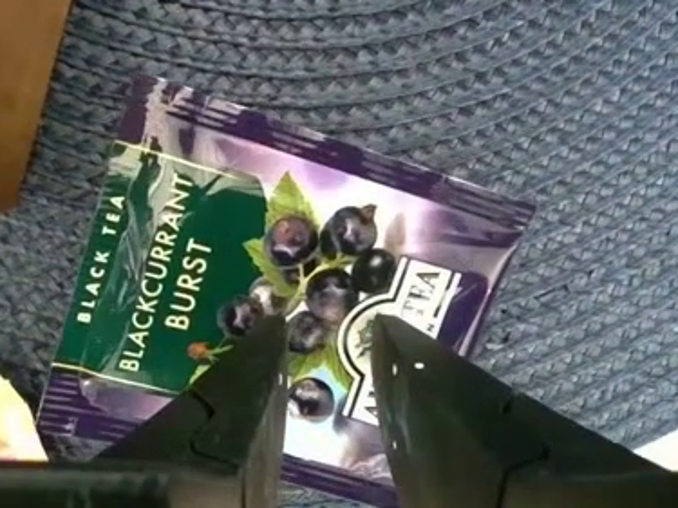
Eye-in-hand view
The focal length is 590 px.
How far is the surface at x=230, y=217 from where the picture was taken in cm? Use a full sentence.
Seen from the camera, the surface at x=230, y=217 lies at a depth of 11.1 centimeters.
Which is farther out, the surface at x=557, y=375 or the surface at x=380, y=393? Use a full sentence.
Between the surface at x=557, y=375 and the surface at x=380, y=393, the object deeper in the scene is the surface at x=557, y=375.
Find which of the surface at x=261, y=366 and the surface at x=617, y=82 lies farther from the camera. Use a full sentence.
Of the surface at x=261, y=366 and the surface at x=617, y=82, the one with the larger depth is the surface at x=617, y=82.
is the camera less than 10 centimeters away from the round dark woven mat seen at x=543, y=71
no
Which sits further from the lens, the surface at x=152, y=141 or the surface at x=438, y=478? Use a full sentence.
As for the surface at x=438, y=478 and the surface at x=152, y=141, the farther away is the surface at x=152, y=141.
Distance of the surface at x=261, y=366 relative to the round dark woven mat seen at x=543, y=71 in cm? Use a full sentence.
Going straight from the round dark woven mat seen at x=543, y=71 to the surface at x=261, y=366 covers 8.6 centimeters.
